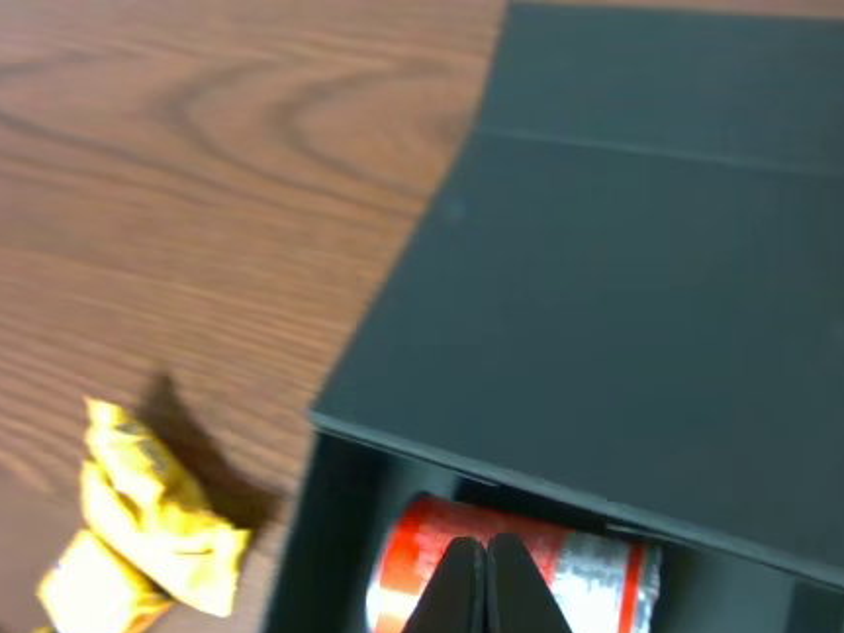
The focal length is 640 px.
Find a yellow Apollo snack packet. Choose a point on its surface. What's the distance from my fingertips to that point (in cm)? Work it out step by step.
Where the fingertips would meet: pixel (474, 583), depth ~ 9.5 cm
Yellow Apollo snack packet: pixel (143, 502), depth ~ 32.0 cm
Ahead = object depth - fingertip depth = 32.0 - 9.5 = 22.5 cm
Right of the fingertips ~ -16.8 cm
Down from the fingertips ~ 4.3 cm
Straight-line distance = sqrt(ahead**2 + right**2 + down**2) = sqrt(22.5**2 + (-16.8)**2 + 4.3**2) = 28.4 cm
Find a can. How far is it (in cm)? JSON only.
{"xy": [602, 569], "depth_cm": 22.4}
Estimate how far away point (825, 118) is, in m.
0.29
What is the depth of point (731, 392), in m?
0.23
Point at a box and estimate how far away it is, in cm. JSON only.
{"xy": [609, 373], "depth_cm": 23.9}
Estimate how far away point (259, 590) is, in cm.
33.3
